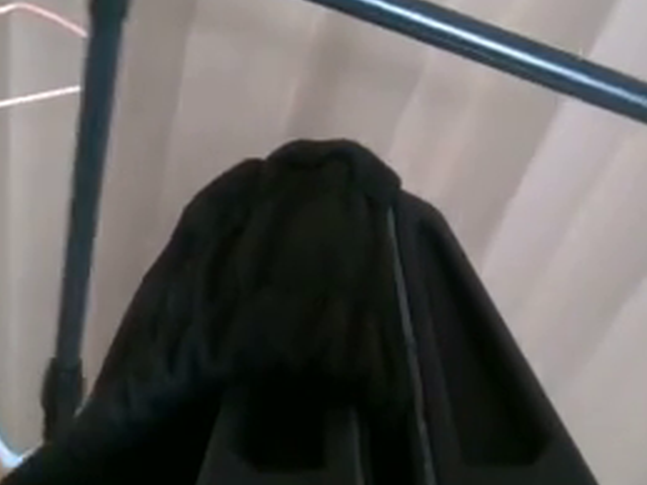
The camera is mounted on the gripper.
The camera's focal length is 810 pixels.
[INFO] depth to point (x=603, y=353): 106cm
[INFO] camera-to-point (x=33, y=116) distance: 96cm
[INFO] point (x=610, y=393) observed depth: 110cm
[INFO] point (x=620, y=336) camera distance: 103cm
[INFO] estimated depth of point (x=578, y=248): 96cm
